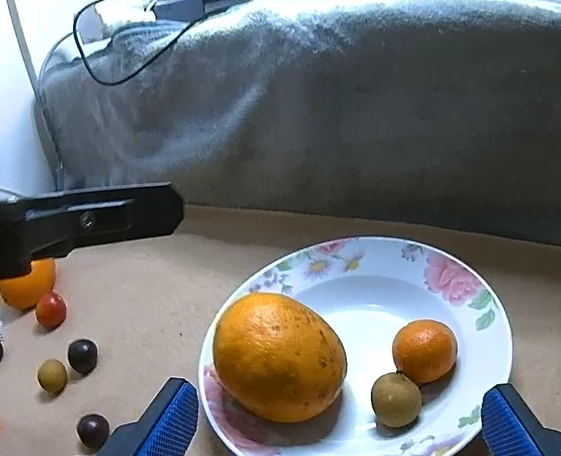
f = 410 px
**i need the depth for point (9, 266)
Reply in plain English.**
Looks like 3.6 inches.

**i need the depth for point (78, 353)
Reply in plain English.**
Looks like 11.1 inches.

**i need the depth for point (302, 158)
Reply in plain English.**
Looks like 12.4 inches.

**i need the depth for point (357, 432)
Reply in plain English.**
Looks like 7.6 inches.

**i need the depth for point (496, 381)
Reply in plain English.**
Looks like 6.7 inches.

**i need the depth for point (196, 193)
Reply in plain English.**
Looks like 15.6 inches.

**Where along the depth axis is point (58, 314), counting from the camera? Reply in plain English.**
13.5 inches or so.

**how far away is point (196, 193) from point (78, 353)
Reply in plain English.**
That's roughly 7.4 inches.

